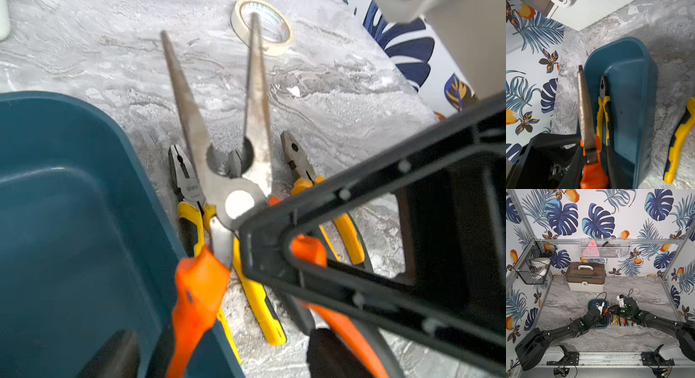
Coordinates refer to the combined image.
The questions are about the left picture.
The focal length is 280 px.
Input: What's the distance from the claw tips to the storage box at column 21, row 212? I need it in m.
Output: 0.173m in a straight line.
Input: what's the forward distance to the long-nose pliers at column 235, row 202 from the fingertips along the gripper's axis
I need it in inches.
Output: Roughly 1.1in ahead of the tips.
